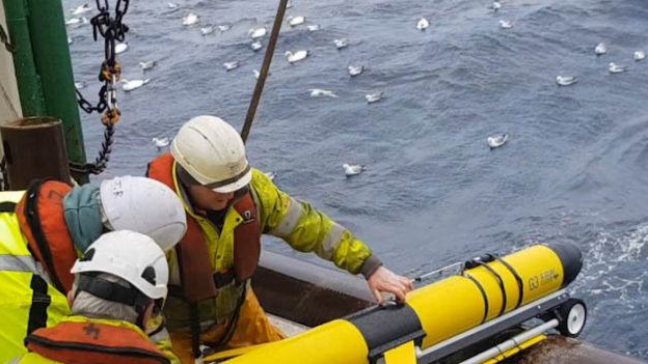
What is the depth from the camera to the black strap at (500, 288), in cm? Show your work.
Edge pixels: (485, 261), (504, 313)
Actual size across the view ≈ 25.7 cm
Apparent size = √((504 − 485)² + (313 − 261)²) = 55 px
Focal length ≈ 890 px
Distance from the camera = focal length × actual size ÷ apparent size = 890 × 25.7 ÷ 55 = 415.9 cm
